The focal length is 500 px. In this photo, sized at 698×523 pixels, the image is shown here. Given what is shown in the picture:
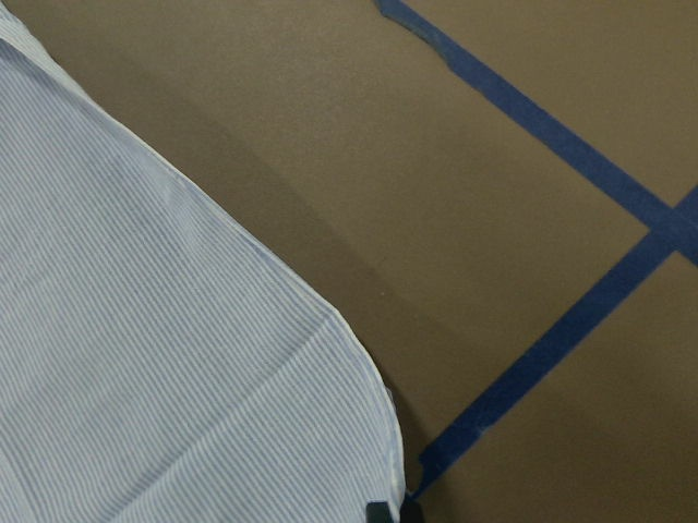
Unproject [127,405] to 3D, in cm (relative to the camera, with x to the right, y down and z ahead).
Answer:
(-9.6, 6.3, 21.8)

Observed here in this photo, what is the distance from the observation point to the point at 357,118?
21.2cm

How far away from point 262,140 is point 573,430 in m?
0.167

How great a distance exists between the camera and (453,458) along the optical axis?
179 mm

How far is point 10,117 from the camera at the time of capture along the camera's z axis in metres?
0.268

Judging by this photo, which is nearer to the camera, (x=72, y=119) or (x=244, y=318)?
(x=244, y=318)

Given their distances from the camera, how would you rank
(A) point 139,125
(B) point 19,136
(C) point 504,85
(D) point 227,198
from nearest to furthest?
(C) point 504,85 → (D) point 227,198 → (A) point 139,125 → (B) point 19,136

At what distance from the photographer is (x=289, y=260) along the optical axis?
20.9 cm

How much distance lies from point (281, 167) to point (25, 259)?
0.140m

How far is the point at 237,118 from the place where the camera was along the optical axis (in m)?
0.228

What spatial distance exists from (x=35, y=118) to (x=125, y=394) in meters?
0.156

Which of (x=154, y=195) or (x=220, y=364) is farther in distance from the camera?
(x=154, y=195)

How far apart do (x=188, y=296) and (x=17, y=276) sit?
0.320 ft

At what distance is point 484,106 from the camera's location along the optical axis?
197mm

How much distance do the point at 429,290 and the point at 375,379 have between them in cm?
3.9

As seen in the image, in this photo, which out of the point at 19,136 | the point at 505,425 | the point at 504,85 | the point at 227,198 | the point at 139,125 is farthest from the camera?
the point at 19,136

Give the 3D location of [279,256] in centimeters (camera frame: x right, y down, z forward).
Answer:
(-2.9, -0.1, 21.0)

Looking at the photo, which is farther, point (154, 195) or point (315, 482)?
point (154, 195)

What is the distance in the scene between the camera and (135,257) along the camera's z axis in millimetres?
230

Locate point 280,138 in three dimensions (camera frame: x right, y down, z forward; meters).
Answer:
(-0.030, -0.053, 0.220)

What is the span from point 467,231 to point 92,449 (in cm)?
18.4

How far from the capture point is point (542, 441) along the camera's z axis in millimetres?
172

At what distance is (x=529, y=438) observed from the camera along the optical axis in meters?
0.173
